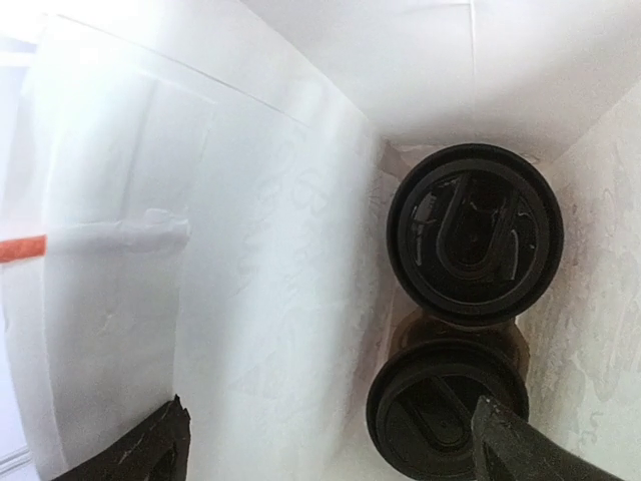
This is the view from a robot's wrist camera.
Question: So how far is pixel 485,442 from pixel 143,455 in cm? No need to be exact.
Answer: about 9 cm

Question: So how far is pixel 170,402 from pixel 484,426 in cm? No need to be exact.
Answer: about 10 cm

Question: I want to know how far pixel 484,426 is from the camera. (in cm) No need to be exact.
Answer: about 8 cm

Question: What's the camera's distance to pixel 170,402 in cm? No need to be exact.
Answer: about 9 cm

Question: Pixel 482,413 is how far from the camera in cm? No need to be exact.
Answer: about 9 cm

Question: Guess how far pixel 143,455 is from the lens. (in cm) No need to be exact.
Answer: about 7 cm

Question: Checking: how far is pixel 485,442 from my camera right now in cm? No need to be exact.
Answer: about 8 cm

